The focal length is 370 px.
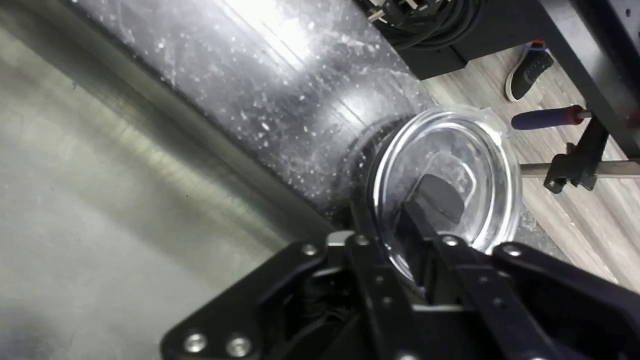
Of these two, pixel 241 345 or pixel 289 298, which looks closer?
pixel 241 345

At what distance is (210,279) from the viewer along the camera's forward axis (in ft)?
0.92

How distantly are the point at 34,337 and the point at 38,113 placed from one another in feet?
0.49

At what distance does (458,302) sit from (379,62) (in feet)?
0.38

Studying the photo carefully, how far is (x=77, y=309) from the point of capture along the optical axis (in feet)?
0.83

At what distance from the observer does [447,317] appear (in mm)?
93

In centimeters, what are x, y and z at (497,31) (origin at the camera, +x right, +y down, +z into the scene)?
(19.1, -16.2, 39.5)

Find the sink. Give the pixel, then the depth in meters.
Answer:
[90,210], 0.251 meters

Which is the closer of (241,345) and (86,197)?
(241,345)

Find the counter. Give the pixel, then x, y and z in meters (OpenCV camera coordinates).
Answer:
(272, 112), at (-0.019, -0.028, 0.150)

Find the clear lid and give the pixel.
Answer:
[447,167]

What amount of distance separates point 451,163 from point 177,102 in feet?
0.44

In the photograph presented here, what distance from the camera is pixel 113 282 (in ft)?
0.86

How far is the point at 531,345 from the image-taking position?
0.239 ft

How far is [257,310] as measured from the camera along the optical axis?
92 millimetres

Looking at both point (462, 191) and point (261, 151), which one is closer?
point (261, 151)

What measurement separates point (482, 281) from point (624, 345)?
36 mm

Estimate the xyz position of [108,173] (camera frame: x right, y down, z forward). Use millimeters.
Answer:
(-144, -6, 250)

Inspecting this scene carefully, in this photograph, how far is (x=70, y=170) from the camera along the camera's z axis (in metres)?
0.24

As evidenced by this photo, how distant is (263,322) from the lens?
0.09 meters
